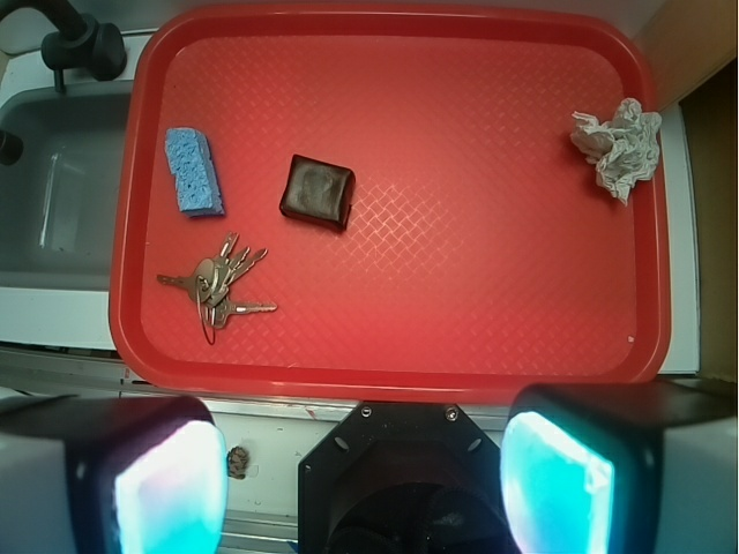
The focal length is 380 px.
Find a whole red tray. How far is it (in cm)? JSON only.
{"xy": [485, 346], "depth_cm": 28.3}
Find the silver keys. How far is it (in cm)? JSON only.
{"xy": [217, 289], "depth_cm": 28.7}
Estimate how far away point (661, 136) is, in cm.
29.1
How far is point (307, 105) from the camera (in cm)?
30.3
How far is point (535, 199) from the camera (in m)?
0.291
